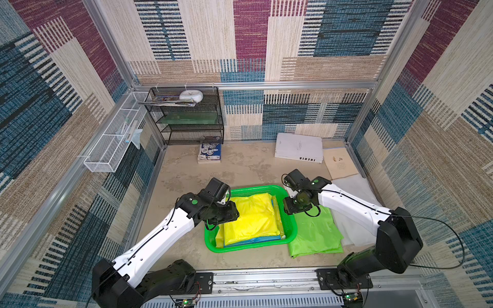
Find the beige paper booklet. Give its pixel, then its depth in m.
(339, 163), 1.112 m
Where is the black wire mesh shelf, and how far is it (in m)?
(191, 114), 1.085 m
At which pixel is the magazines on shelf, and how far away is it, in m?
(172, 100), 0.947 m
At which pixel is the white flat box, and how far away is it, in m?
(310, 148), 1.134 m
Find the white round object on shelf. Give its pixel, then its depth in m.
(197, 96), 0.902 m
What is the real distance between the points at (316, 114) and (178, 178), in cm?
86.2
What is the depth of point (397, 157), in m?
0.874
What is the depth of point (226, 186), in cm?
61.1
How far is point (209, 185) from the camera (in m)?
0.598
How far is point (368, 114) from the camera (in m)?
1.076
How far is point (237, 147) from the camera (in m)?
1.209
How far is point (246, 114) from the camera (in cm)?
111.6
